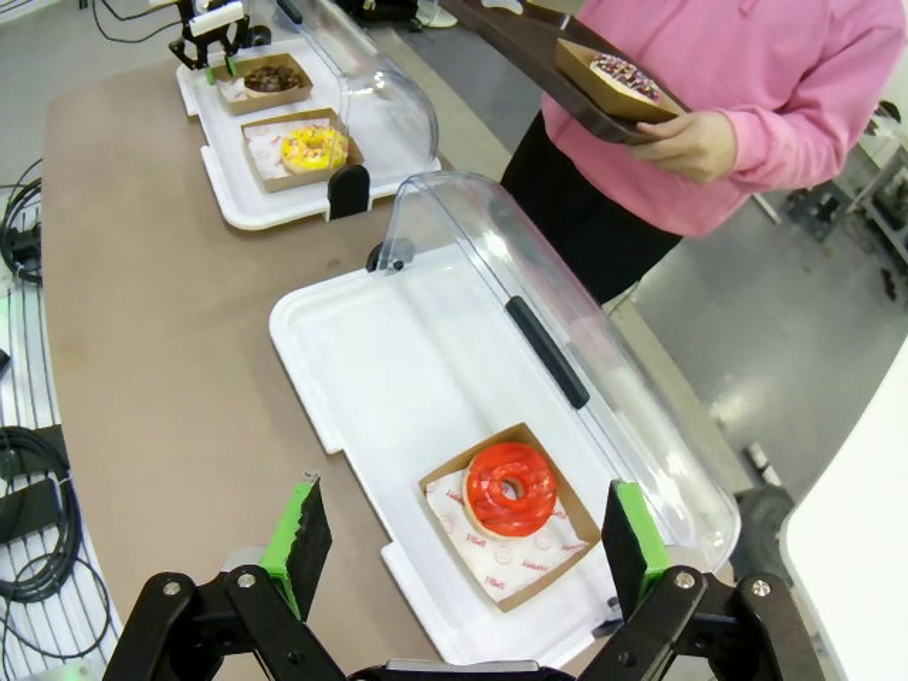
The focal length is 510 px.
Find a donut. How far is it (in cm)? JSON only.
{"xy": [508, 464], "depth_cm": 47.5}
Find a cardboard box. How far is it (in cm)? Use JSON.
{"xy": [585, 525], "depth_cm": 47.6}
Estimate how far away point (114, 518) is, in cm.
39.0
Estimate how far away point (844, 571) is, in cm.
56.4
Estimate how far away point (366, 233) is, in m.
0.628
